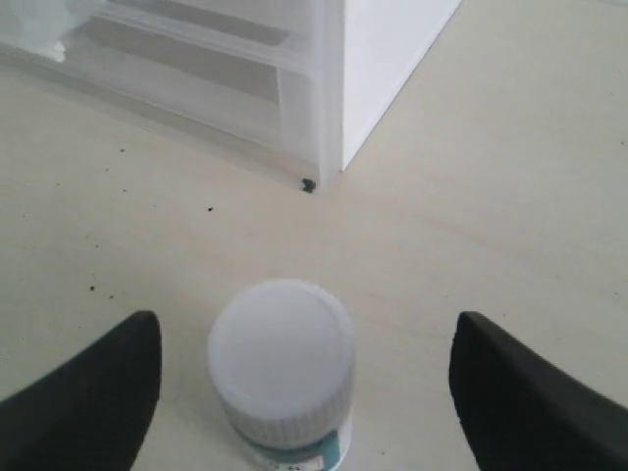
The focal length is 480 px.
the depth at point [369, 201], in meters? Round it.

0.24 meters

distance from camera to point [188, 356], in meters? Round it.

0.19 meters

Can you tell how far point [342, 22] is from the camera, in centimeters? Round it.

19 centimeters

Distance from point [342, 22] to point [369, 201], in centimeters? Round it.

9 centimeters

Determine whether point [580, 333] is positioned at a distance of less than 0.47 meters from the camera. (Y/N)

Y

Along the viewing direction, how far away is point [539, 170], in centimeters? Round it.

25 centimeters

